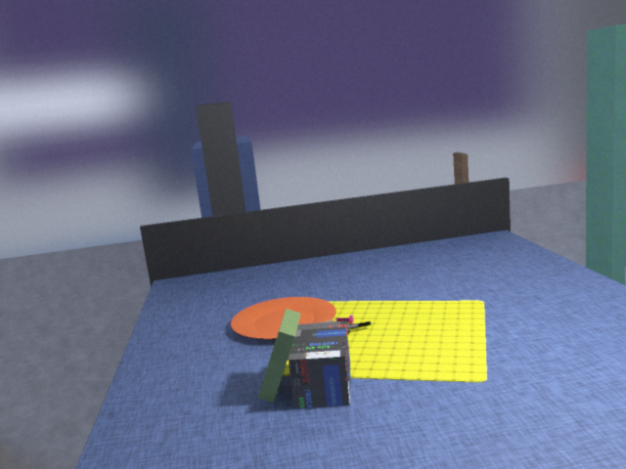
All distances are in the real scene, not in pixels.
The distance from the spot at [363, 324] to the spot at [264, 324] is 21.1 cm.
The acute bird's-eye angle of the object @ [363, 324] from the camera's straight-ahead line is 78 degrees.
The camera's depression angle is 14 degrees.
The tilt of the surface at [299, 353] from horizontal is 0 degrees.
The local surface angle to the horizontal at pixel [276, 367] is 90 degrees.
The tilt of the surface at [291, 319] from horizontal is 23 degrees.
